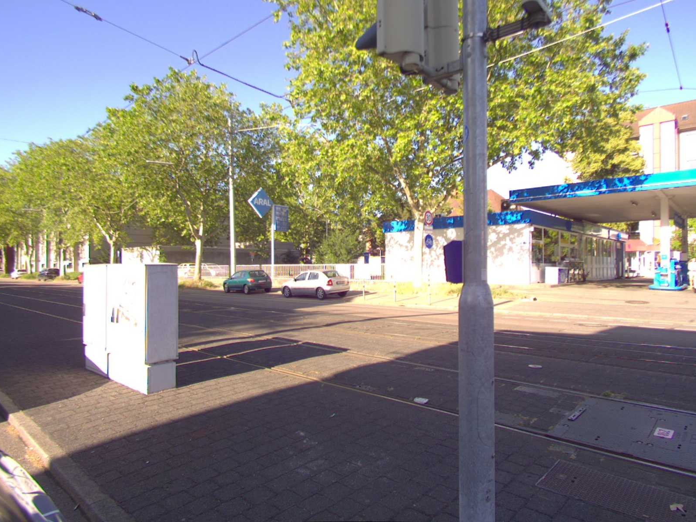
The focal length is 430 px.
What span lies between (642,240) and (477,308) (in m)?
43.1

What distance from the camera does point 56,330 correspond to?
9.78 meters

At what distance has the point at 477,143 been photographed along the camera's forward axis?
1.87 metres

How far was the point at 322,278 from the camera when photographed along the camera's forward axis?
21.3 m

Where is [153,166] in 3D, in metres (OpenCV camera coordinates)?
(-13.32, -6.28, 30.12)

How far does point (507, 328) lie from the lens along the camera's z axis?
9695mm

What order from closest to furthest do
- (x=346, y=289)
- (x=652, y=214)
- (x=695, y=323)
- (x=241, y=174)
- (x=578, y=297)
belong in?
(x=695, y=323) → (x=578, y=297) → (x=346, y=289) → (x=652, y=214) → (x=241, y=174)

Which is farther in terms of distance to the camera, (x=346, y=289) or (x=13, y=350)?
(x=346, y=289)

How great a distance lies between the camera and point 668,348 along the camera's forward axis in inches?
271

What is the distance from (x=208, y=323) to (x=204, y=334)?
165cm

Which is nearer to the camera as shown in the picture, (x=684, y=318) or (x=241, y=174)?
(x=684, y=318)

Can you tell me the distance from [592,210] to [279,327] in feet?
77.6

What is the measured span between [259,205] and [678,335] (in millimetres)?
26234

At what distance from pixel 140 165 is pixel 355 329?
25.0 metres

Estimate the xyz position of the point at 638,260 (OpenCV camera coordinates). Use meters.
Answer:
(31.99, -0.07, 46.92)

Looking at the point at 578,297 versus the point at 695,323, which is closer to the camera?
the point at 695,323

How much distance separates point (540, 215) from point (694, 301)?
363 inches

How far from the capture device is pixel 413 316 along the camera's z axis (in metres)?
12.6

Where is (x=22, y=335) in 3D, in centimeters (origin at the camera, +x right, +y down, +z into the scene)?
(-686, 153, 934)

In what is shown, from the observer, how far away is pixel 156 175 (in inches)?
1275

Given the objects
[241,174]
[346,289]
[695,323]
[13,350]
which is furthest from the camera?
[241,174]

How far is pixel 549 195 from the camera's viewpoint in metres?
21.6

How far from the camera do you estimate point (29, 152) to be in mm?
51125
